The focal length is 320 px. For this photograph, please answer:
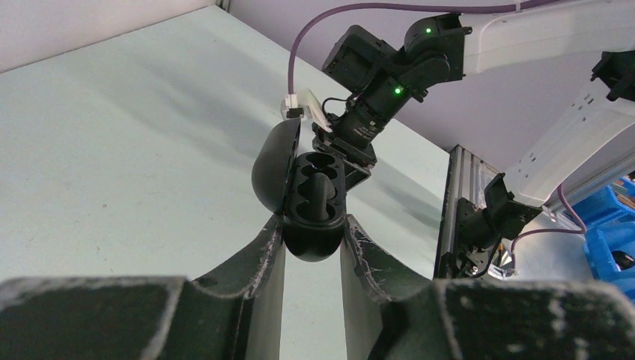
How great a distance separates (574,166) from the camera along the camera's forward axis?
0.455 metres

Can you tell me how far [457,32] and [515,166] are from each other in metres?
0.272

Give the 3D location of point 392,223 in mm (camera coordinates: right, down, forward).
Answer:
(131, 78, 580)

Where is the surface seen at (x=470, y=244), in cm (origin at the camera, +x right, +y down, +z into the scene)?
(28.1, 12.0, 59.7)

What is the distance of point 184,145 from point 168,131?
3.6cm

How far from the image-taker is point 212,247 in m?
0.415

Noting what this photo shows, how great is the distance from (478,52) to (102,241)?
48.2cm

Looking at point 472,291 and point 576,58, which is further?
point 576,58

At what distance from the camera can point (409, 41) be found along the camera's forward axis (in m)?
0.385

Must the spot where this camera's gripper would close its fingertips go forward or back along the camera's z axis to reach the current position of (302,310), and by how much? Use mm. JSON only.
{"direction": "forward", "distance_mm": 263}

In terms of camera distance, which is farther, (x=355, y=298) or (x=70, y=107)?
(x=70, y=107)

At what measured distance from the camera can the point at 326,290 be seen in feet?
1.454

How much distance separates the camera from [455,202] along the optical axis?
69.3 centimetres

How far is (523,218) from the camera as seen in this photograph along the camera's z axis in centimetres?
51.9

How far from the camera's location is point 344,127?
1.463 ft

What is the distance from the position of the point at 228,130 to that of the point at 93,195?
0.751ft

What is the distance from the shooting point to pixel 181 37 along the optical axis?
668 millimetres

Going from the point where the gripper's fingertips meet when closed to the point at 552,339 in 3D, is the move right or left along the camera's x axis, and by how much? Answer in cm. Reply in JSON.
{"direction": "right", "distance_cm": 2.4}

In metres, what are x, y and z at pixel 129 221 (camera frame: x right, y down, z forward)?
(-0.233, 0.050, 0.392)

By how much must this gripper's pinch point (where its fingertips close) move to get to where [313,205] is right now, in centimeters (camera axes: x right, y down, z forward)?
(-0.1, -1.0, -2.7)

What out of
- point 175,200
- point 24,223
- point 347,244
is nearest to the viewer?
point 347,244

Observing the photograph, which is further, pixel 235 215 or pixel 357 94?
pixel 235 215

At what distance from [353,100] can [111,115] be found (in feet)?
1.181

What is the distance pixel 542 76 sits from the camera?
0.702 meters

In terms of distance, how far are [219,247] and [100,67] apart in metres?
0.374

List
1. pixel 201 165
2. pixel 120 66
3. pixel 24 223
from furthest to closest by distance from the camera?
pixel 120 66
pixel 201 165
pixel 24 223

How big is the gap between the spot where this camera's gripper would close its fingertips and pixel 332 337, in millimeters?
313
